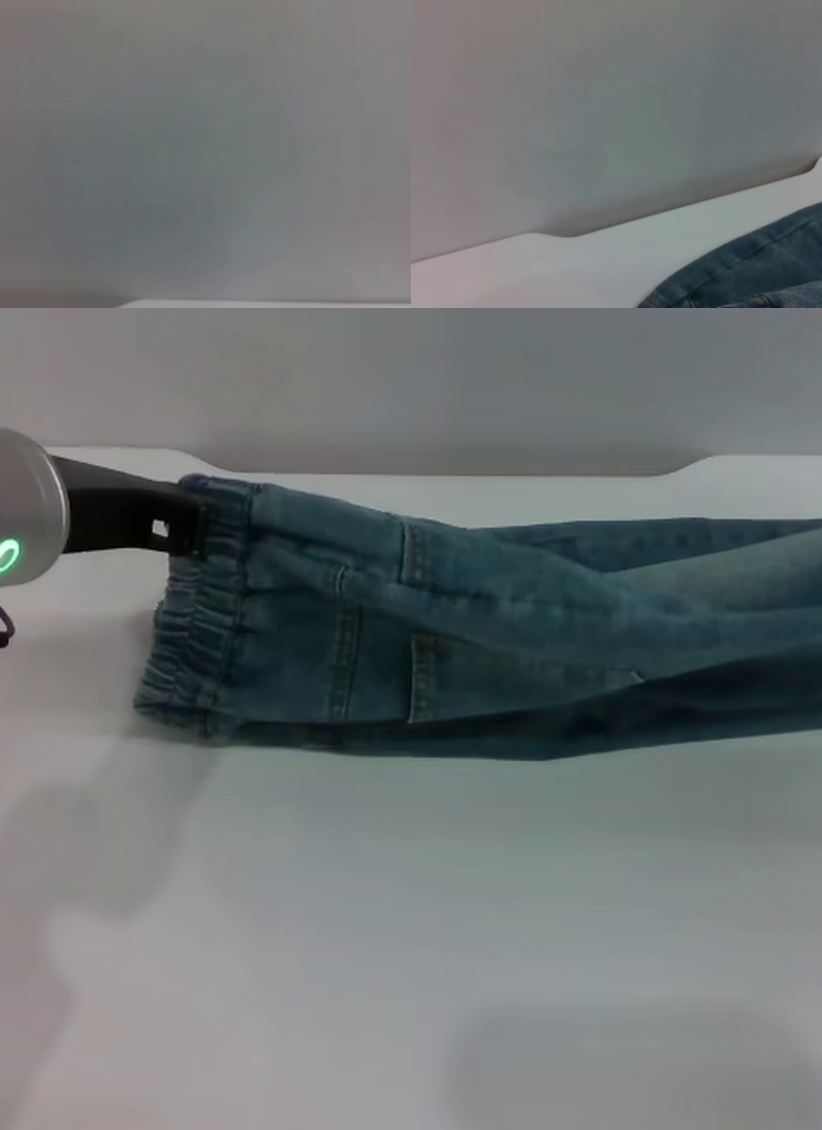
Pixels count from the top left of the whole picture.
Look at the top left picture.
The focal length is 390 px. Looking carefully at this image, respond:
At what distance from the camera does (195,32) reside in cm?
33.4

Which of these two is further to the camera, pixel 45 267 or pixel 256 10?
pixel 45 267

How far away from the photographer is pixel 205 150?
37.8 cm

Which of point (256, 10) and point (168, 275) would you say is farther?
point (168, 275)

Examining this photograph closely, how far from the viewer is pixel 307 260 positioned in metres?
0.415

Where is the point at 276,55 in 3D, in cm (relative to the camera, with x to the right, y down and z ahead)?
(5.8, -8.6, 33.8)

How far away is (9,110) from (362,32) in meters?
0.320

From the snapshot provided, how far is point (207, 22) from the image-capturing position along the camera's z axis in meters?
0.330

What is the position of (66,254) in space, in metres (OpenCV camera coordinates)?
(-0.157, 0.109, 0.431)

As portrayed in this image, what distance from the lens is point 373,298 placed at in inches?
16.99

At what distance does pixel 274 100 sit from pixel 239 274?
7.72 inches

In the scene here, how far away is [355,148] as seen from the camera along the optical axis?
1.205 feet

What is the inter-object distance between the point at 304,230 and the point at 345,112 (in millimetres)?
129

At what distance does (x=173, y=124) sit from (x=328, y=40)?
0.155 m

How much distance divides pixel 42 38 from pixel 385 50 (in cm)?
29.2

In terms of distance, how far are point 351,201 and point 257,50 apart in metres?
0.176

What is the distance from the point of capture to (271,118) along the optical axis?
0.361 metres

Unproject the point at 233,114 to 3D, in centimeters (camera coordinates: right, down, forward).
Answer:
(2.1, -3.8, 36.2)

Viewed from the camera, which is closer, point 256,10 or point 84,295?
point 256,10

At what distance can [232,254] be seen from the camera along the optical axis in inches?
16.49

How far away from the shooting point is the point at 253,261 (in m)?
0.420
